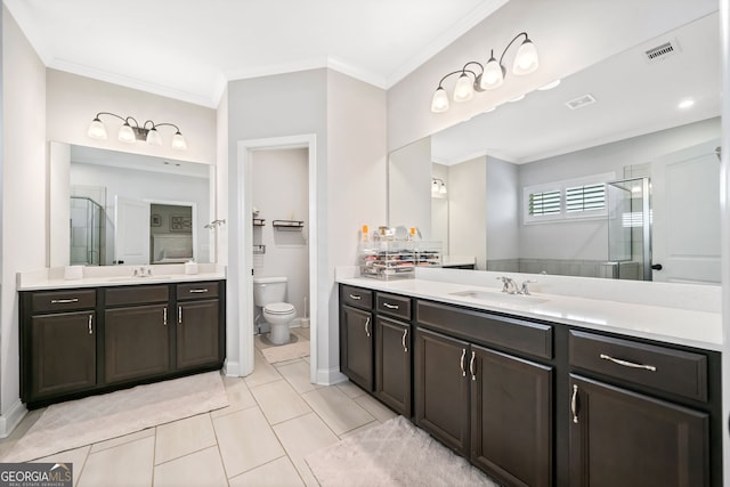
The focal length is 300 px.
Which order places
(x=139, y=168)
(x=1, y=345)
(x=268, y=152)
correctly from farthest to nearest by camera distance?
1. (x=268, y=152)
2. (x=139, y=168)
3. (x=1, y=345)

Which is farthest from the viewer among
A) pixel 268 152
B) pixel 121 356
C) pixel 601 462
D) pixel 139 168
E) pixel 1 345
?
pixel 268 152

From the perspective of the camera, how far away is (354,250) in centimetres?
272

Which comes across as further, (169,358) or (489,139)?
(169,358)

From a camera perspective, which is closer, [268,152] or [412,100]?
[412,100]

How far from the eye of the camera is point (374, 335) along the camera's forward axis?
2205 mm

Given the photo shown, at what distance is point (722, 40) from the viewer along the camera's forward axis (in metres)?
0.72

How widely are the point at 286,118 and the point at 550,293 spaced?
2.44m

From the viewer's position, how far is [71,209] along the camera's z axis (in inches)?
103

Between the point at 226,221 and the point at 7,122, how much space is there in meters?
1.44

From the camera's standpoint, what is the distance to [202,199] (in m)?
3.16

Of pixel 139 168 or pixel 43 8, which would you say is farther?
pixel 139 168

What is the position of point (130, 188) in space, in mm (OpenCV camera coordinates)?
(-2248, -525, 2891)

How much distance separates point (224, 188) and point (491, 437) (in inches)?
111

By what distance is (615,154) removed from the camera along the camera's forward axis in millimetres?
1579

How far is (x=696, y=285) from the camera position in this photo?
4.33ft

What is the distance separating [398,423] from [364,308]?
0.79m

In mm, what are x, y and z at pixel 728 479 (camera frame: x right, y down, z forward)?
(1019, 662, 845)

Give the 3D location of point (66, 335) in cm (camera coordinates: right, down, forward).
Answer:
(-219, 68, 221)

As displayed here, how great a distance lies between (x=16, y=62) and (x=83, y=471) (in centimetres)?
261

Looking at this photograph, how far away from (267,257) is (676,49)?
3978mm

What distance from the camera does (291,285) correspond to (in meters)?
4.23

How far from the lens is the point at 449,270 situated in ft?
8.00
